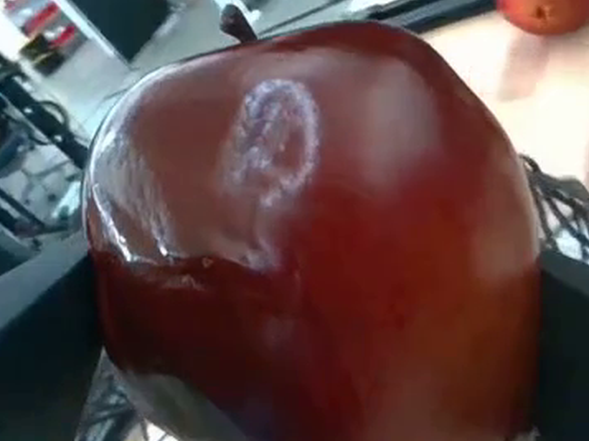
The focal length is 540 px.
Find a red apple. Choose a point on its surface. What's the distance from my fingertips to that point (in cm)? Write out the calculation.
Where the fingertips would meet: pixel (300, 250), depth ≈ 11.0 cm
Red apple: pixel (309, 202), depth ≈ 6.7 cm
Ahead = object depth − fingertip depth = 6.7 − 11.0 = -4.3 cm
Right of the fingertips ≈ -0.3 cm
Down from the fingertips ≈ -1.3 cm
Straight-line distance = √(ahead² + right² + down²) = √((-4.3)² + (-0.3)² + (-1.3)²) = 4.5 cm
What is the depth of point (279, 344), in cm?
6.7
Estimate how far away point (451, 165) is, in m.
0.070
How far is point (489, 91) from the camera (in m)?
0.464
